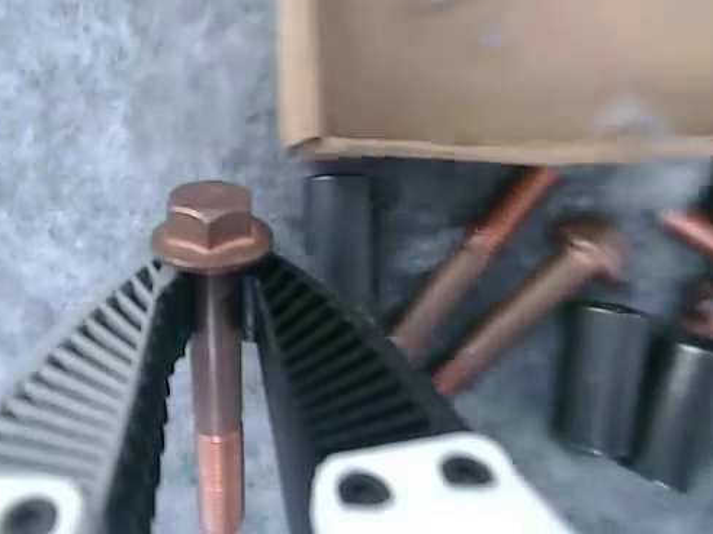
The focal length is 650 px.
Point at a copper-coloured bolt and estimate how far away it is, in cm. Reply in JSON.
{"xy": [596, 250], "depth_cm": 15.2}
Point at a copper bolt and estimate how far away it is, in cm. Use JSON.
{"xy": [208, 237], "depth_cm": 11.0}
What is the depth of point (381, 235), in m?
0.162
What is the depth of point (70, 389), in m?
0.090
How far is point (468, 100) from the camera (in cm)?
16.0
